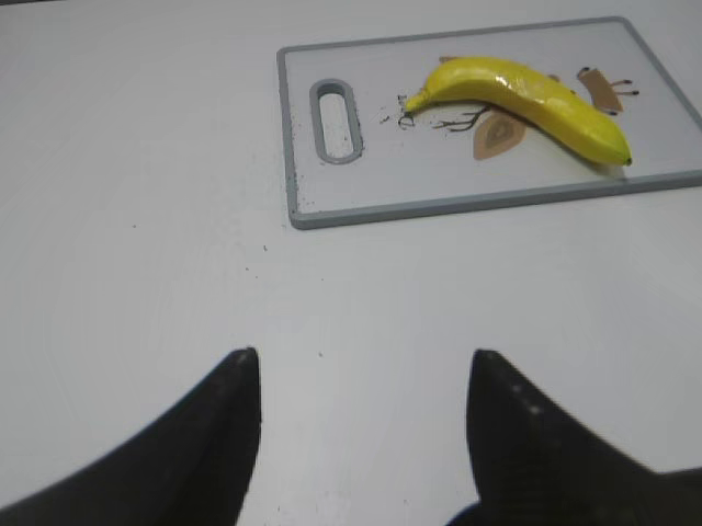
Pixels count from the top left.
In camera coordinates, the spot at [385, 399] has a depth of 34.0 centimetres.
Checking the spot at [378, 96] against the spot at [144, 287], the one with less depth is the spot at [144, 287].
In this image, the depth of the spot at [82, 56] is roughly 57.1 centimetres.
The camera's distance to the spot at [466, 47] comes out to 54.1 centimetres.
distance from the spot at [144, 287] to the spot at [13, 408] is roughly 11.0 centimetres
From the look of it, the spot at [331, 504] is 30.7 centimetres from the camera.
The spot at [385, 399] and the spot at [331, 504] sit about 6.8 centimetres from each other.
